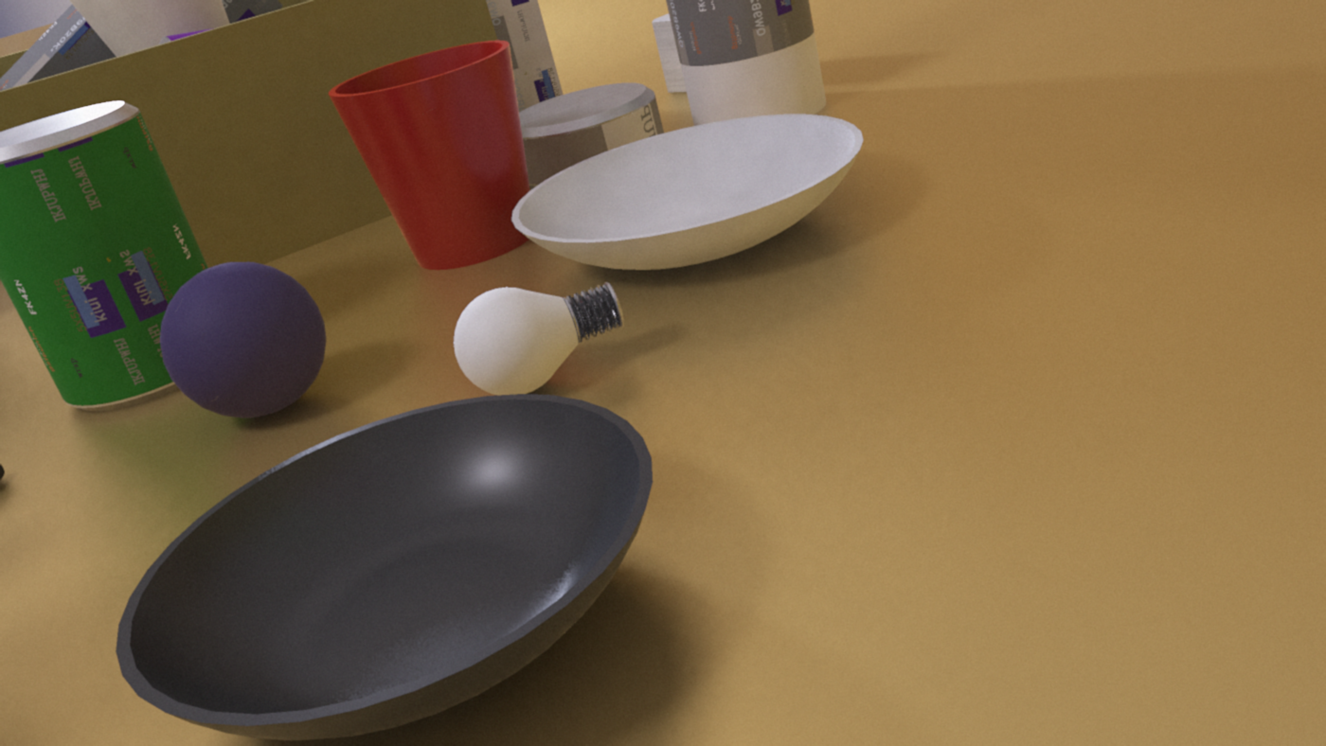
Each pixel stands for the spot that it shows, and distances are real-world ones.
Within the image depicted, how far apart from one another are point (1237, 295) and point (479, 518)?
0.742 ft

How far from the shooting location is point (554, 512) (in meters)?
0.295

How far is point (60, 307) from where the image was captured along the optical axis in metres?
0.439

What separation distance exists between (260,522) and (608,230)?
0.244 m

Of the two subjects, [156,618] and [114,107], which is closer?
[156,618]

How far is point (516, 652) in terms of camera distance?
0.721 ft

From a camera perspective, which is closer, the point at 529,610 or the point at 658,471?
the point at 529,610

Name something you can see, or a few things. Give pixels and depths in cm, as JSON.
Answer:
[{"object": "ball", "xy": [242, 339], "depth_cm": 38.7}, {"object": "bowl", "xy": [689, 191], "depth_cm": 52.7}]

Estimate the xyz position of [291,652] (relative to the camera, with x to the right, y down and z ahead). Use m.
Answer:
(-0.090, 0.067, 0.273)

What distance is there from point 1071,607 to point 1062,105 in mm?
363

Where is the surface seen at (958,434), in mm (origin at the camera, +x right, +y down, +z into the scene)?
(78, 16, 298)

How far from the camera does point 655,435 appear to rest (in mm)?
336

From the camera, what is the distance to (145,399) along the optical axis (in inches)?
18.16

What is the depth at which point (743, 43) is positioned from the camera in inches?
23.35

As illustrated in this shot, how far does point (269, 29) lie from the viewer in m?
0.582

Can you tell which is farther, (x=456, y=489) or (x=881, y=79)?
(x=881, y=79)

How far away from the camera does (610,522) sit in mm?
273

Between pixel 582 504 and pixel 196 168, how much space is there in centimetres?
39.0
